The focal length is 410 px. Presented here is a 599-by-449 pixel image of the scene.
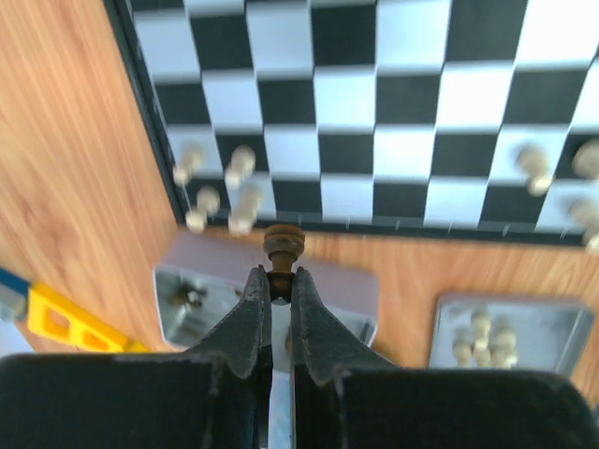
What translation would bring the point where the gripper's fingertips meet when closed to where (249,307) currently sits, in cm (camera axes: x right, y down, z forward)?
(-0.7, 0.2, -4.8)

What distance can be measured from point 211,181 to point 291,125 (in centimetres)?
7.9

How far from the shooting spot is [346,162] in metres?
0.268

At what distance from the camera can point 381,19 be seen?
0.697 ft

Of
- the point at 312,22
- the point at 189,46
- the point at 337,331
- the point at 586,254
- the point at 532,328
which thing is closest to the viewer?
the point at 337,331

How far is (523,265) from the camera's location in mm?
317

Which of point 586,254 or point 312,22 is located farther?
point 586,254

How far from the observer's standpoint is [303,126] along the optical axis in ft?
0.848

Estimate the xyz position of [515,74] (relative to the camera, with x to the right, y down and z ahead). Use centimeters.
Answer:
(11.4, -8.0, 21.7)

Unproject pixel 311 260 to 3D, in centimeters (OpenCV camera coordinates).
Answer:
(1.0, 3.2, 35.7)

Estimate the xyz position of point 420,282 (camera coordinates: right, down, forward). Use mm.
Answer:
(103, 50, 349)

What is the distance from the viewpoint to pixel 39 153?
0.344 m

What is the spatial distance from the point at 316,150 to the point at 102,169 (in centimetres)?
19.5

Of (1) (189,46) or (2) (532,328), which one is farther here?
(2) (532,328)

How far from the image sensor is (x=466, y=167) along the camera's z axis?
0.254 meters

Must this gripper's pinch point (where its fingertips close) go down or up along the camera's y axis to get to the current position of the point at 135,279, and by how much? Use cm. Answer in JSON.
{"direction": "down", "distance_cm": 4.0}

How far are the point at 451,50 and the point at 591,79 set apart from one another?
0.072 meters

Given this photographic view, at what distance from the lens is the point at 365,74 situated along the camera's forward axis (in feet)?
0.760

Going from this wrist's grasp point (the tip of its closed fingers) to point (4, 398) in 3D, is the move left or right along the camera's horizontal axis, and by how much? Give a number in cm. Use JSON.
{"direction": "left", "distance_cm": 1.8}

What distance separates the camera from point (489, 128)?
0.237m

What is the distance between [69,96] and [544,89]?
1.047ft

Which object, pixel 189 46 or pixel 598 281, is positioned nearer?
pixel 189 46

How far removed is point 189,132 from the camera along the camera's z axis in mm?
278

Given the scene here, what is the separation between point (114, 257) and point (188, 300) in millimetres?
88

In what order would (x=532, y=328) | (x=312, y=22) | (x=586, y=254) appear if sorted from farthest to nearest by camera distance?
(x=532, y=328) → (x=586, y=254) → (x=312, y=22)

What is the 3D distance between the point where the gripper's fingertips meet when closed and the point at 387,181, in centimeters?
14.6

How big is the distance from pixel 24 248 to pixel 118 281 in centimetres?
11.0
